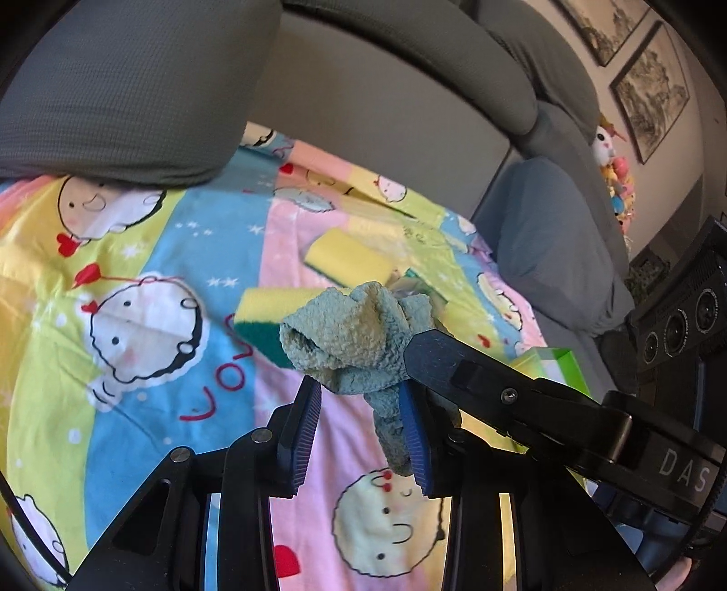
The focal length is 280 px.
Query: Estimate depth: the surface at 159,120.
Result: 19.5 centimeters.
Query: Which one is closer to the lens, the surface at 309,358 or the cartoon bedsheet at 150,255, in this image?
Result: The surface at 309,358.
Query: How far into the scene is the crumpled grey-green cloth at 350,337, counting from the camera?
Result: 9.7 centimeters.
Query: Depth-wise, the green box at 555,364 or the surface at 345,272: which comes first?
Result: The surface at 345,272.
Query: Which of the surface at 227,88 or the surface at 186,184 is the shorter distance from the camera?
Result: The surface at 227,88.
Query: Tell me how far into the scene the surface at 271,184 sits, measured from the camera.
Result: 41.3 centimeters.
